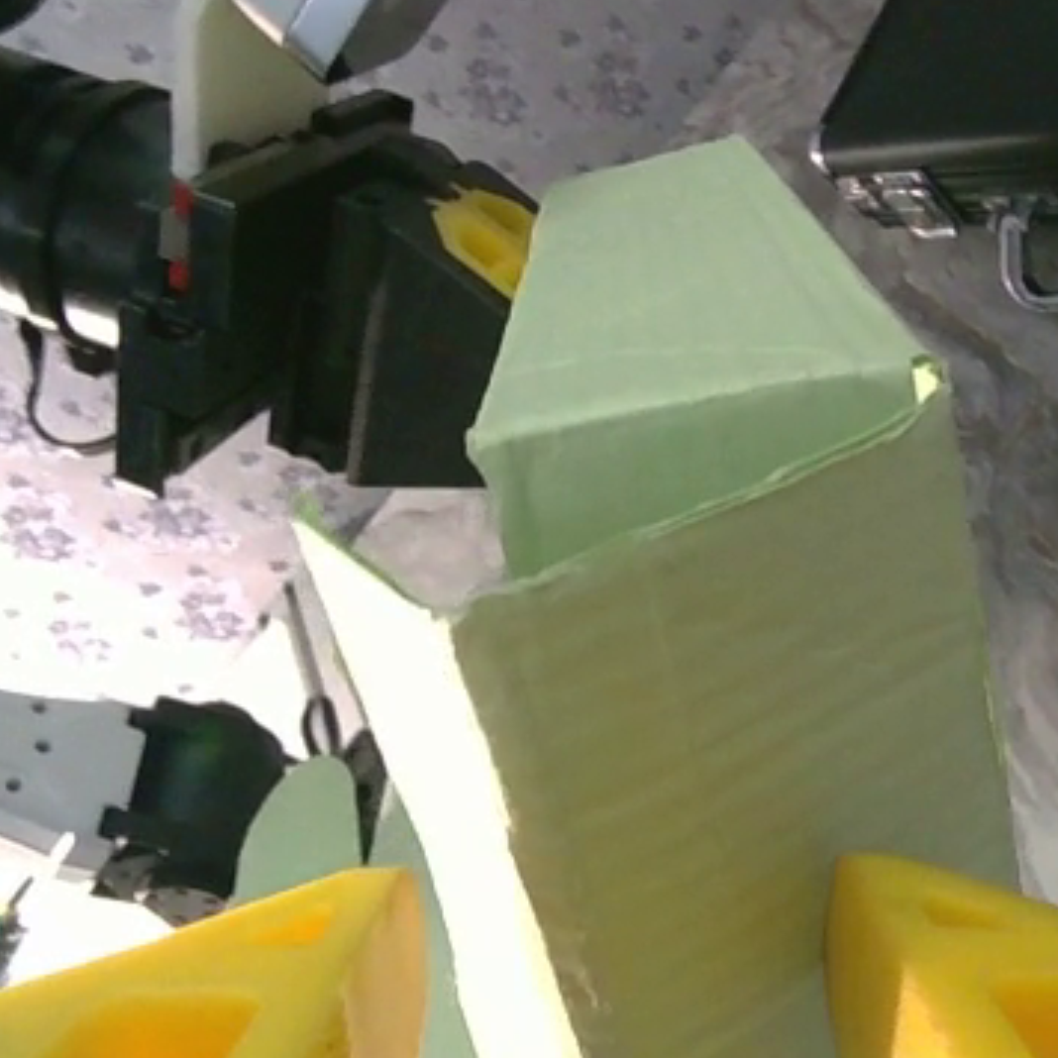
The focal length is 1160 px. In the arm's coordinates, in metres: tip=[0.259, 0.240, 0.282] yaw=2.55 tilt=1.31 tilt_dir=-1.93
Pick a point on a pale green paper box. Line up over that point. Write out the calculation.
Pale green paper box: at (717, 685)
Going straight down, the gripper lands at: (626, 916)
Offset right in the image ≈ 0.019 m
Offset up in the image ≈ 0.007 m
Image right, in the arm's axes = (cos(yaw), sin(yaw)) = (cos(2.55), sin(2.55)) = (-0.830, 0.558)
Image up, in the arm's axes = (-sin(yaw), cos(yaw)) = (-0.558, -0.830)
Move = offset right × image right + offset up × image up = 0.019 × (-0.830, 0.558) + 0.007 × (-0.558, -0.830) = (-0.020, 0.005) m
Goal = tip + move = (0.259, 0.240) + (-0.020, 0.005) = (0.239, 0.245) m
Distance to move = √((-0.020)² + 0.005²) = 0.021 m
Lined up before the move (within 0.02 m)? 0.021 ≥ 0.02, so no
